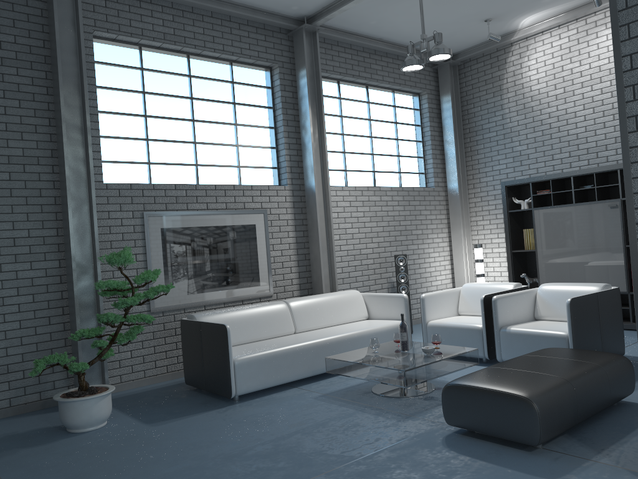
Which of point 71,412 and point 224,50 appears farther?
point 224,50

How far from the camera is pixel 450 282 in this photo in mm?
8608

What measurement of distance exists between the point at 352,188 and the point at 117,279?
3339 millimetres

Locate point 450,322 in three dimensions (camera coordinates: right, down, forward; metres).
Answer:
(1.31, 0.83, 5.54)

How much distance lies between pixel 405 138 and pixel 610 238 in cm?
326

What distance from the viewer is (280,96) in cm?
675

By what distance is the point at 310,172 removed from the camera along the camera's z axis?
6654 millimetres

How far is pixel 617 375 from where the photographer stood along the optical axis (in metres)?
3.62

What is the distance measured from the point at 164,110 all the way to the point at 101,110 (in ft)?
2.23

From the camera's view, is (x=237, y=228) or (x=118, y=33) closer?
(x=118, y=33)

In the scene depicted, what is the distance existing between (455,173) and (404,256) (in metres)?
1.94

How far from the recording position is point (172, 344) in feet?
18.6

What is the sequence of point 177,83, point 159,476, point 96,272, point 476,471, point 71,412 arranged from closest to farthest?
1. point 476,471
2. point 159,476
3. point 71,412
4. point 96,272
5. point 177,83

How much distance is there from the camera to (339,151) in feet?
24.7

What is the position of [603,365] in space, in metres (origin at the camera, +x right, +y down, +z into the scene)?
(1.85, 0.82, 3.60)

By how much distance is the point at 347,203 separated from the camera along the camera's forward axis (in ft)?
24.0

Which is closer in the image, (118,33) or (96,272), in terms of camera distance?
(96,272)

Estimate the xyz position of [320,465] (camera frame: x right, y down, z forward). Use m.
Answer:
(0.01, 1.28, 3.14)

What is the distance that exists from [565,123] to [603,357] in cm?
455

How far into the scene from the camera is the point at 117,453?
3.59 m

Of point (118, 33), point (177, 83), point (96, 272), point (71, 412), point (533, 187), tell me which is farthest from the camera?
point (533, 187)

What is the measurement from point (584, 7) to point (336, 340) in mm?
5254

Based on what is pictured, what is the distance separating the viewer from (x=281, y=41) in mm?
6791
